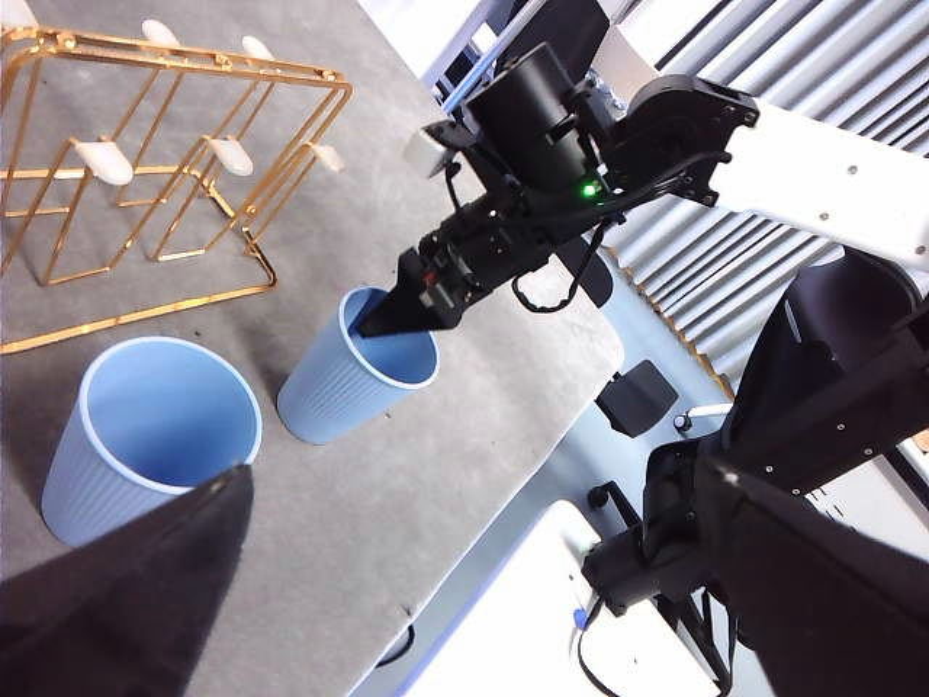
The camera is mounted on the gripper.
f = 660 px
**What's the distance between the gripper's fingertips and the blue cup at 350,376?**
The fingertips are 29.3 centimeters from the blue cup at 350,376.

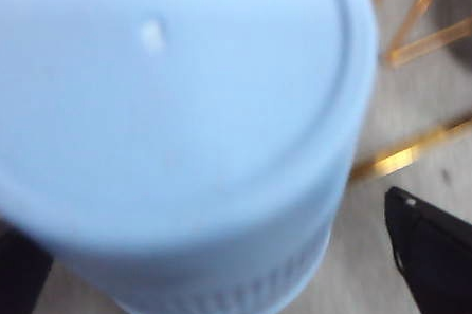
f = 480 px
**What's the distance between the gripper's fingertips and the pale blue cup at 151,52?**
The fingertips are 7.2 centimeters from the pale blue cup at 151,52.

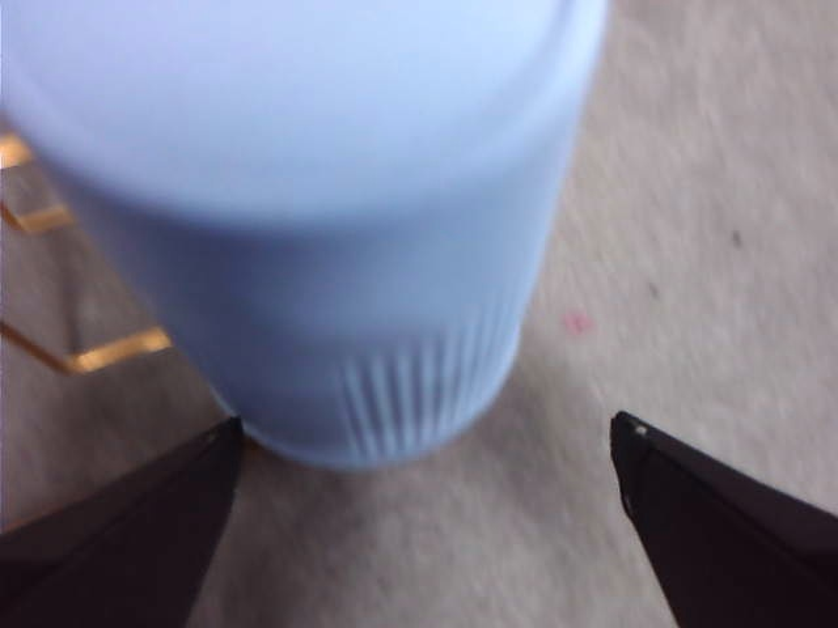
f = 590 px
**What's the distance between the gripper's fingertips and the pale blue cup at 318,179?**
The fingertips are 7.9 centimeters from the pale blue cup at 318,179.

